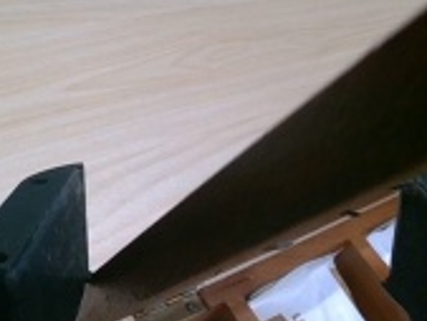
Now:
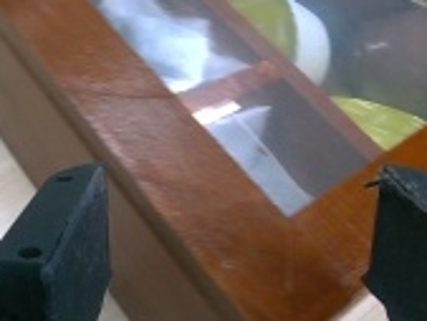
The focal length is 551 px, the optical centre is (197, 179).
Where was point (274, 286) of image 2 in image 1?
out of view
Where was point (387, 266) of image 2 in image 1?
on the gripper
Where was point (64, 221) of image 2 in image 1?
on the gripper
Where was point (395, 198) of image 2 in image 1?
on the gripper
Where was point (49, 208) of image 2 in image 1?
on the gripper
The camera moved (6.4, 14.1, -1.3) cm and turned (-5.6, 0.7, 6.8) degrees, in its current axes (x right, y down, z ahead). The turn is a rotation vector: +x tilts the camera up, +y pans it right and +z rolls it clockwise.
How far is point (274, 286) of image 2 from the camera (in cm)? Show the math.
Same point in image 1: out of view, so can't triangulate
Depth ~ 11.2 cm
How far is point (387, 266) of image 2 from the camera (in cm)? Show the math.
Same point in image 1: it moves with the camera, so can't triangulate
Depth ~ 9.3 cm
